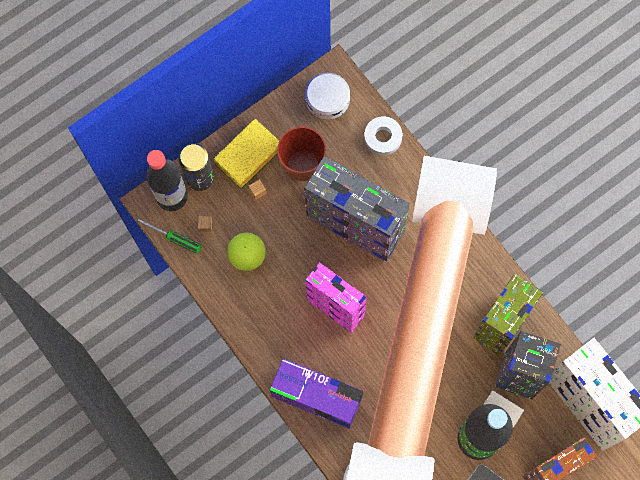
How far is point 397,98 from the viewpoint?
3.39m

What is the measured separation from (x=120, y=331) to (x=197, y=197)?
82.5 cm

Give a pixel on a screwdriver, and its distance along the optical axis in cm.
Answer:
(177, 239), 248.9 cm

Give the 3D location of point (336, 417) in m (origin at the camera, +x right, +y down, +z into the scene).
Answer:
(0.029, 0.309, 2.332)

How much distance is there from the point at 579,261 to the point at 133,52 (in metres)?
1.25

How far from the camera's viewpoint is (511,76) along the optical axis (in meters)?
3.40

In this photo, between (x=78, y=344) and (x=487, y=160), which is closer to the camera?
(x=78, y=344)

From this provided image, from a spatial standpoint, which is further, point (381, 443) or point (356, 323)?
point (356, 323)

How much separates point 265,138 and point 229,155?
0.07 m

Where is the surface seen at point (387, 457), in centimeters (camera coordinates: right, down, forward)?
(9.0, 29.0, 178.4)

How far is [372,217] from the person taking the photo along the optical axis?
231.1cm

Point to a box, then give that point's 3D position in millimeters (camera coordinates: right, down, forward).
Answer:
(355, 209), at (61, -53, 2315)

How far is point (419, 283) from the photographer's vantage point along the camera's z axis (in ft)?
6.27

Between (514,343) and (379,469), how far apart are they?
595 mm

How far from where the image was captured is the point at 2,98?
340.7 centimetres

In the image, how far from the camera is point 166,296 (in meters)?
3.27

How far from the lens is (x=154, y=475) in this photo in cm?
251.9

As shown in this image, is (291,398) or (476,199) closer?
(476,199)

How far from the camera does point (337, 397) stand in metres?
2.34
